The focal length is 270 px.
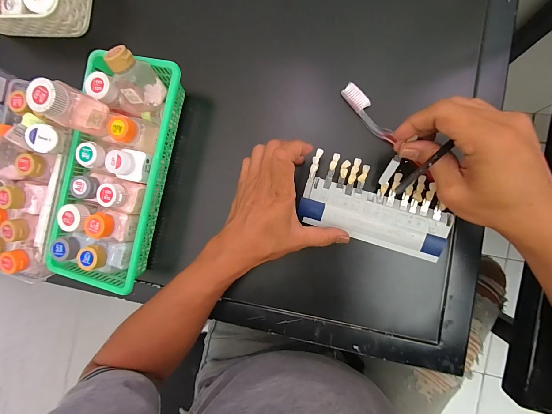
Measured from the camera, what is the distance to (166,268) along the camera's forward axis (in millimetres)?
450

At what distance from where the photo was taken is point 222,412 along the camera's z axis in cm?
33.7

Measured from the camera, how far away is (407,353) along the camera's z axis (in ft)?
1.118

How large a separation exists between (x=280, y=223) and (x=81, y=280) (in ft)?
0.932

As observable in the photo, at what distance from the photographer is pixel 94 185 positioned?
34.4cm

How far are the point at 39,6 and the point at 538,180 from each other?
2.022ft

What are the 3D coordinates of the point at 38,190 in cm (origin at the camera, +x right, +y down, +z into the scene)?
(-32.6, -2.3, 37.7)

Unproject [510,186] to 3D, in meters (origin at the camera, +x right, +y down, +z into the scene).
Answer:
(0.175, -0.015, 0.205)

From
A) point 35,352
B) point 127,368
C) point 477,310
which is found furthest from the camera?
point 35,352

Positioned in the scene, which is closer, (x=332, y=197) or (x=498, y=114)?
(x=498, y=114)

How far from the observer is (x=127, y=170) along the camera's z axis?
13.43 inches

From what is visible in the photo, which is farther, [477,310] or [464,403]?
[464,403]

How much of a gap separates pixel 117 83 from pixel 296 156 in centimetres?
25.0

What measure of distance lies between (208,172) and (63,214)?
21.4 cm

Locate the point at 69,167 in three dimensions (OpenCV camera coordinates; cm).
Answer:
(-27.8, -5.3, 37.0)

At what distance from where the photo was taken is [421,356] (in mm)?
338

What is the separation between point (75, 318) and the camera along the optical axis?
0.798 m

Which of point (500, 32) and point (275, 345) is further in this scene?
point (275, 345)

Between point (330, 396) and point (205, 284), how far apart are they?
18.8 cm

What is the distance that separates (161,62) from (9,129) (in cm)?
21.4

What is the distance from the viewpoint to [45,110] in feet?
0.914

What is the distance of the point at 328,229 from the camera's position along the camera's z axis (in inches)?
13.01

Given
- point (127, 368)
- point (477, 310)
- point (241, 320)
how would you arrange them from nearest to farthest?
point (127, 368), point (241, 320), point (477, 310)
